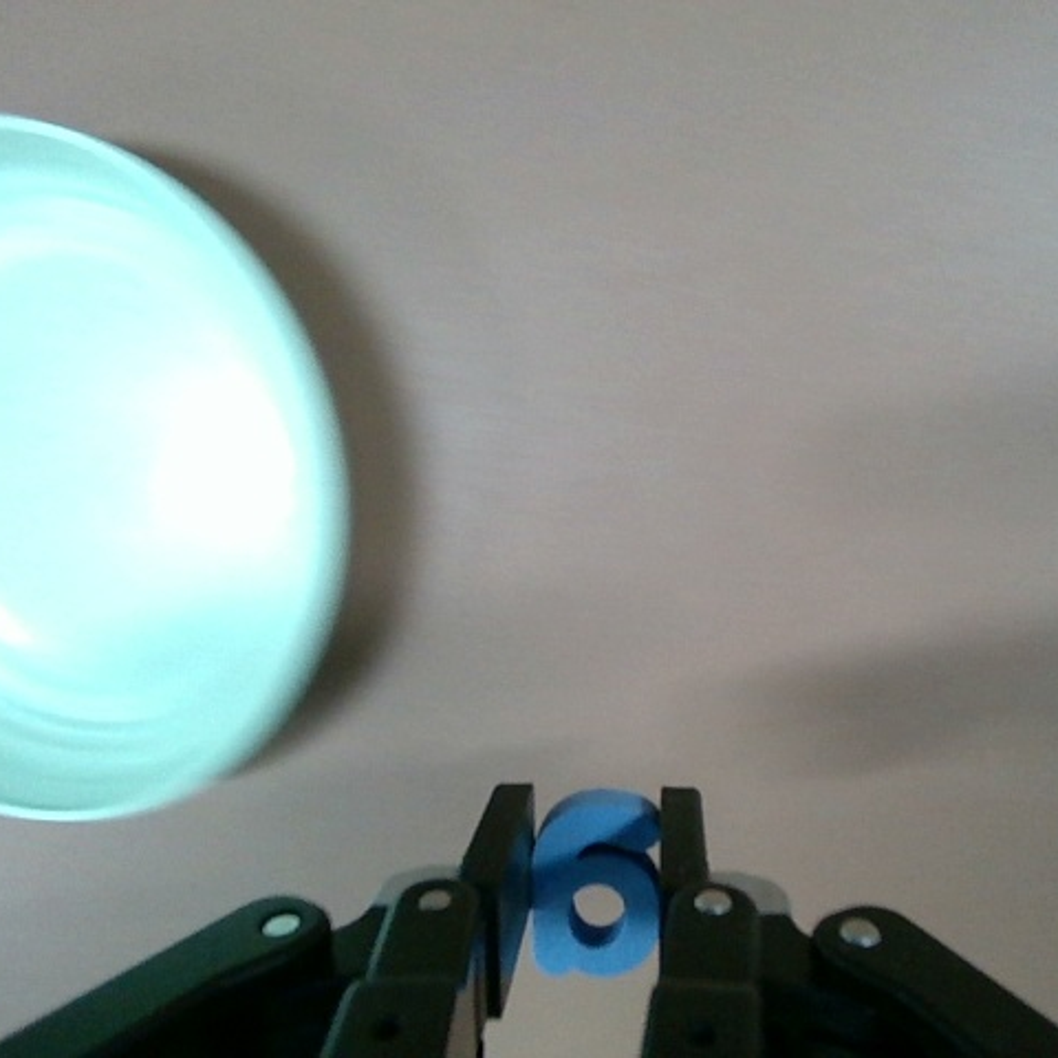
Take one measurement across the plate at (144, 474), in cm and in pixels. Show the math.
Physical size ≈ 17.9 cm
Edges: (142, 162), (142, 810)
Size in pixels = 810 - 162 = 648 px
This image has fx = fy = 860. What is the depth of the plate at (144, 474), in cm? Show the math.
Distance = focal length · physical size / size in pixels = 860 · 17.9 / 648 = 23.8 cm
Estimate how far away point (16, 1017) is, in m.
0.299
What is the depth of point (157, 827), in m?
0.280
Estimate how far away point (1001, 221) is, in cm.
21.8
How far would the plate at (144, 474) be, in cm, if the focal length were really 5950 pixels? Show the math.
Distance = focal length · physical size / size in pixels = 5950 · 17.9 / 648 = 164.4 cm
